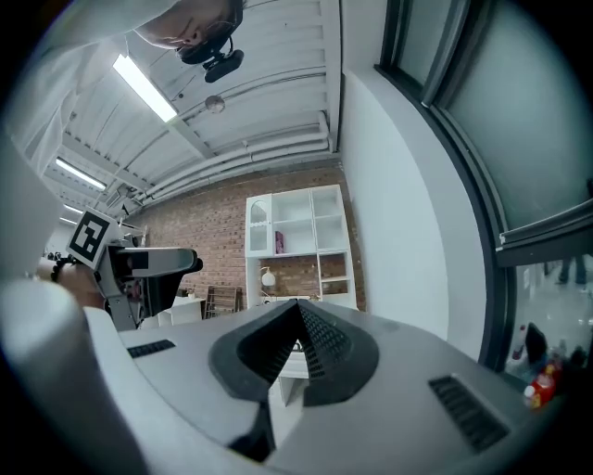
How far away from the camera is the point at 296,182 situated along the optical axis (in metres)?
1.848

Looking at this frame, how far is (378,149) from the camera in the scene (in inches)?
29.23

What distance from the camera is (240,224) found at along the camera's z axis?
1854 millimetres

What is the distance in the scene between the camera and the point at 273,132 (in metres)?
1.731

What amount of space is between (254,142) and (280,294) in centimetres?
217.9

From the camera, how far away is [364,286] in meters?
1.420

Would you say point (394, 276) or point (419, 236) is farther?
point (394, 276)

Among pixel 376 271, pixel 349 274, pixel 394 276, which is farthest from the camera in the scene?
pixel 349 274

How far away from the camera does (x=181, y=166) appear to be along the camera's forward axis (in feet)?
6.671

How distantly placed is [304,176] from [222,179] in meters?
1.380

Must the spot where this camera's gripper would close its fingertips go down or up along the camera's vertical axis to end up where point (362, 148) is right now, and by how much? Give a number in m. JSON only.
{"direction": "up", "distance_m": 0.758}

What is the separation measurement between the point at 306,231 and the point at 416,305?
1245 millimetres

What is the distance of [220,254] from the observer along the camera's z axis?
1819 millimetres

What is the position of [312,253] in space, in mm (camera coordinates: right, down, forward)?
(139, 184, 1362)

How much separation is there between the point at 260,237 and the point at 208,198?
1.428m

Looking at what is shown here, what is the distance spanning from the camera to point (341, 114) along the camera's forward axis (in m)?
1.304

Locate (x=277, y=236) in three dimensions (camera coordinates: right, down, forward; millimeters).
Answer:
(-222, 12, 1474)

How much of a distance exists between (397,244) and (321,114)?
176.4 cm

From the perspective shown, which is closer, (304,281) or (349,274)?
(349,274)

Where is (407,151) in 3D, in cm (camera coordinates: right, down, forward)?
(48.1, -36.8, 47.5)

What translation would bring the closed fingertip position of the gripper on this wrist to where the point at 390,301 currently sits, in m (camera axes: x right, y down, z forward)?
(0.629, 0.401, 0.692)

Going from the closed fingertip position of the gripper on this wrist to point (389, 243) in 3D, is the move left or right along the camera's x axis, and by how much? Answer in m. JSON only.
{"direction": "right", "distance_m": 0.589}

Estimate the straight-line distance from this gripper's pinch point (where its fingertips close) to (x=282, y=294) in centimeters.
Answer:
161.5

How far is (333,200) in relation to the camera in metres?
1.612

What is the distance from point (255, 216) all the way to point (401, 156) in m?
1.358

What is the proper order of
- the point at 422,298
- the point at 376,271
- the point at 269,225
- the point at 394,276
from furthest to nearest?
the point at 269,225 → the point at 376,271 → the point at 394,276 → the point at 422,298

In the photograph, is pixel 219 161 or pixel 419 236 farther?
pixel 219 161
